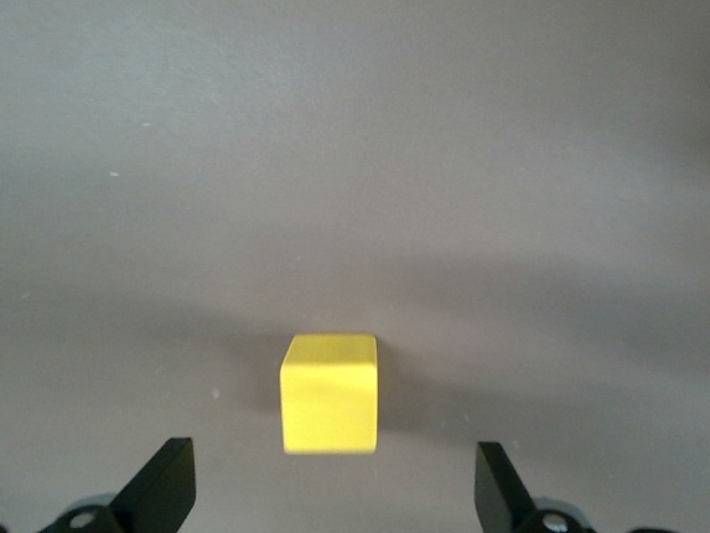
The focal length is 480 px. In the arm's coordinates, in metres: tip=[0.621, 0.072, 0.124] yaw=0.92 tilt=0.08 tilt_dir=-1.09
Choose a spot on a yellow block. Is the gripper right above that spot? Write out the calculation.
Yellow block: at (327, 372)
Where the gripper would land: (353, 367)
Error right in the picture: about -0.013 m
Error up in the picture: about -0.001 m
Picture right, in the arm's axes = (cos(yaw), sin(yaw)) = (cos(0.92), sin(0.92)) = (0.606, 0.796)
Picture up, in the arm's axes = (-sin(yaw), cos(yaw)) = (-0.796, 0.606)
Move = error right * picture right + error up * picture up = -0.013 * (0.606, 0.796) + (-0.001) * (-0.796, 0.606) = (-0.007, -0.011) m
Target = tip + move = (0.621, 0.072) + (-0.007, -0.011) = (0.614, 0.061) m
Distance to move = sqrt((-0.007)^2 + (-0.011)^2) = 0.013 m
Lined up (within 0.02 m)? 0.013 < 0.02, so yes
